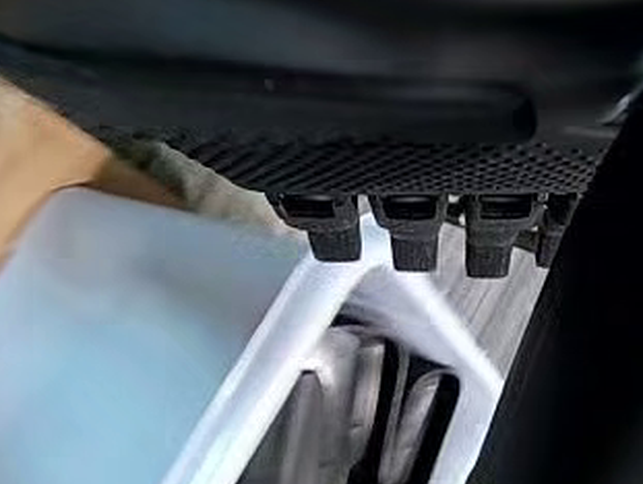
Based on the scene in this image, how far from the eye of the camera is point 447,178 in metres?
0.085

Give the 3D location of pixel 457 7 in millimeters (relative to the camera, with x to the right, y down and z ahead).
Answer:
(11, -18, 51)

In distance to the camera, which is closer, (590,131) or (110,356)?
(590,131)

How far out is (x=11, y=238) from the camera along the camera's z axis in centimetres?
53.1

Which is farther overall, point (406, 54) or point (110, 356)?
point (110, 356)

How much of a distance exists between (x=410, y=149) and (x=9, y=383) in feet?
1.461

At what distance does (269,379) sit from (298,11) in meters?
0.312

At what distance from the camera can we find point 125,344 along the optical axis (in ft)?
1.363

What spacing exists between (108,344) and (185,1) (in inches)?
15.54

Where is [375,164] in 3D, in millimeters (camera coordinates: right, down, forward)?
(7, -10, 85)

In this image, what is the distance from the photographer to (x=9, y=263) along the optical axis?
0.511m

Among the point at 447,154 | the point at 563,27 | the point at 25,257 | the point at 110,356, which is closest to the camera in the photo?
the point at 563,27

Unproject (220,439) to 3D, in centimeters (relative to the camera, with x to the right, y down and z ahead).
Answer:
(-5.4, 10.8, 34.7)

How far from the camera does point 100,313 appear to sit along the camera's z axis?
44.0 centimetres

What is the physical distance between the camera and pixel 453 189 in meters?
0.089

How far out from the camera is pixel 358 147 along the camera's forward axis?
83 mm

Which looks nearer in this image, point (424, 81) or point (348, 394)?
point (424, 81)

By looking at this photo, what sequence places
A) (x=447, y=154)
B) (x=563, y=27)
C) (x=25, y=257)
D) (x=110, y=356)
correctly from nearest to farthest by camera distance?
(x=563, y=27) → (x=447, y=154) → (x=110, y=356) → (x=25, y=257)

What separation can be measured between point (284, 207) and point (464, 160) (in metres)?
0.069

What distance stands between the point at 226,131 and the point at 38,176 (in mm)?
520

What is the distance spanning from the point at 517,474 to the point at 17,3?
0.062 meters

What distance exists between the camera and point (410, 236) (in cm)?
15.8

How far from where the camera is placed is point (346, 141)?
0.258 ft
